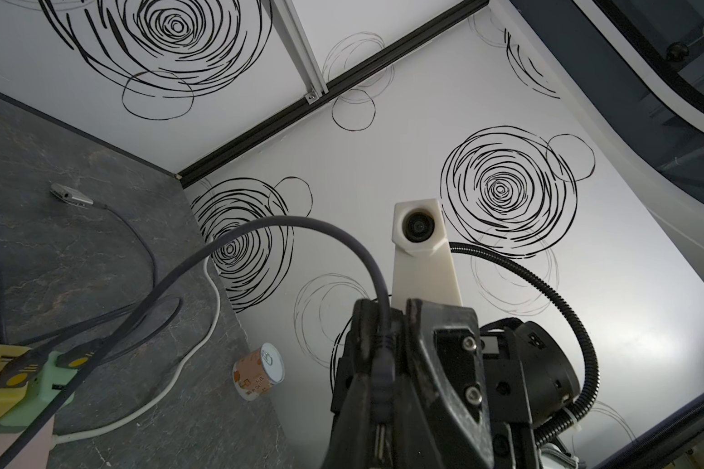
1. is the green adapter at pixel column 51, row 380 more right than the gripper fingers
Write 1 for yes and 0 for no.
0
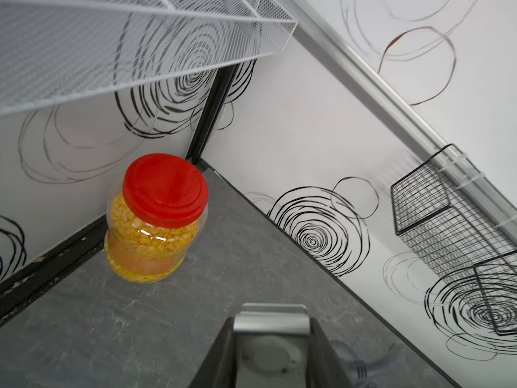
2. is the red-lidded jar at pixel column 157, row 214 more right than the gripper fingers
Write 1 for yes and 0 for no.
0
